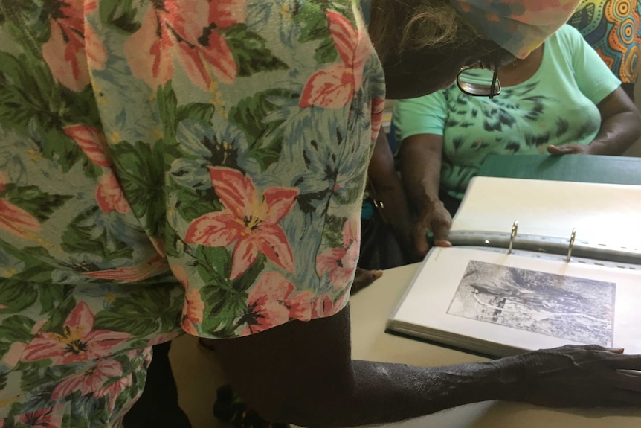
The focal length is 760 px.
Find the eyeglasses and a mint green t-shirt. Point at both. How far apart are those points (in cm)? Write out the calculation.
Eyeglasses: at (480, 80), depth ≈ 113.7 cm
Mint green t-shirt: at (514, 112), depth ≈ 167.2 cm
Offset across the image ≈ 18.8 cm
Depth offset = 167.2 − 113.7 = 53.5 cm
Total distance = √(offset across the image² + depth offset²) = √(18.8² + 53.5²) = 56.7 cm
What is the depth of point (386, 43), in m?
0.949
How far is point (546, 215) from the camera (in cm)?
133.4
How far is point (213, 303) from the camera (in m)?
0.896
